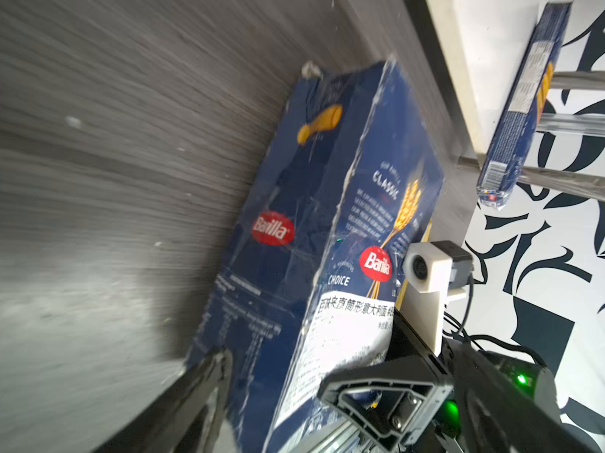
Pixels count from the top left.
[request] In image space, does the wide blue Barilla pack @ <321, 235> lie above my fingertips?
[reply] yes
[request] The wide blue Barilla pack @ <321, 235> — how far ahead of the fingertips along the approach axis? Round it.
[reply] 5 cm
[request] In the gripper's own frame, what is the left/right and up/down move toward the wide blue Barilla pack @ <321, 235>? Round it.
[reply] 1 cm left and 2 cm up
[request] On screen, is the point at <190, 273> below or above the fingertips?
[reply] above
